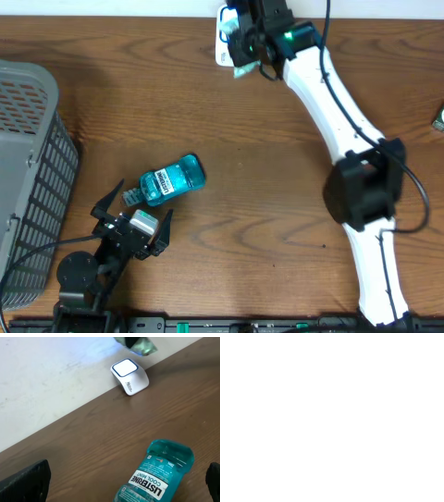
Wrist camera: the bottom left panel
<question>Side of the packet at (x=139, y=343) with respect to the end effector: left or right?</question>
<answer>right</answer>
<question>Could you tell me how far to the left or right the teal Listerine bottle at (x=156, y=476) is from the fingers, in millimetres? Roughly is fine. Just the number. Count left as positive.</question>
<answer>-36</answer>
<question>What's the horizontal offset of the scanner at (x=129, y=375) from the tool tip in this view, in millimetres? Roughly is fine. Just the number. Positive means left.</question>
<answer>7</answer>
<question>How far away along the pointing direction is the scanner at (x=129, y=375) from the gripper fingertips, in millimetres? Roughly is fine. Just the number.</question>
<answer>426</answer>
